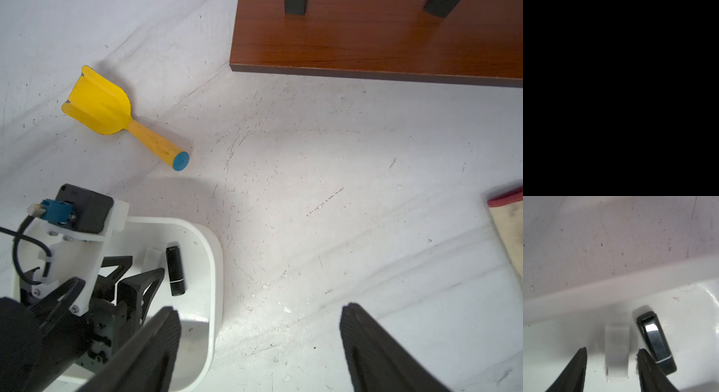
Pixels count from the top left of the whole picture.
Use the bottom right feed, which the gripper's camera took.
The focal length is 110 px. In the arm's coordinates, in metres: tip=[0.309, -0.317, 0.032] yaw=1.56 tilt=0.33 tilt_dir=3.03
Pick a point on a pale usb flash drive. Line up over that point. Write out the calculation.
Pale usb flash drive: pixel (617, 347)
Where the gripper would land: (614, 353)
Offset right in the picture ≈ 0.002 m
Offset up in the picture ≈ 0.006 m
Picture right, in the arm's axes = (cos(yaw), sin(yaw)) = (cos(1.56), sin(1.56)) = (0.011, 1.000)
Picture up, in the arm's axes = (-sin(yaw), cos(yaw)) = (-1.000, 0.011)
Move = offset right × picture right + offset up × picture up = 0.002 × (0.011, 1.000) + 0.006 × (-1.000, 0.011) = (-0.006, 0.002) m
Goal = tip + move = (0.309, -0.317) + (-0.006, 0.002) = (0.303, -0.315) m
Distance to move = √((-0.006)² + 0.002²) = 0.006 m
Lined up before the move (within 0.02 m)? 0.006 < 0.02, so yes
